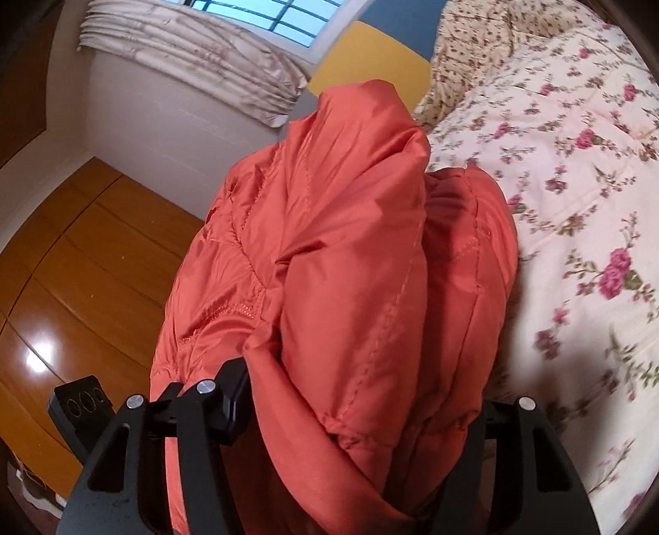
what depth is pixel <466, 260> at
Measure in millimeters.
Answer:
around 85 mm
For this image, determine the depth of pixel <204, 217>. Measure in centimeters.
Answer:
around 183.4 cm
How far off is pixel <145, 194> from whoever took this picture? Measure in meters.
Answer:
around 1.619 m
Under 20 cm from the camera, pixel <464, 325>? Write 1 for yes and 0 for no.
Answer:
1
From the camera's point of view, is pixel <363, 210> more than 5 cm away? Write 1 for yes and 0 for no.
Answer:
1
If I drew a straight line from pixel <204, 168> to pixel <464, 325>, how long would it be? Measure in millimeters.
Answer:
around 1807 mm
